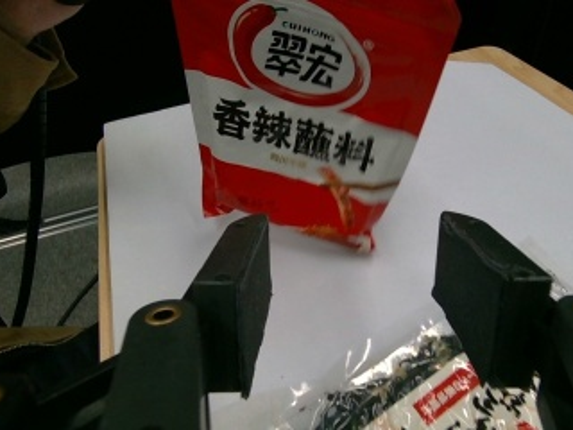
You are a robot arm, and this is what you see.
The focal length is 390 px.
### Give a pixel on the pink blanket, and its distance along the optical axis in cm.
Not in frame

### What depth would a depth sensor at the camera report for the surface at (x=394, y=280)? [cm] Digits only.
29.4

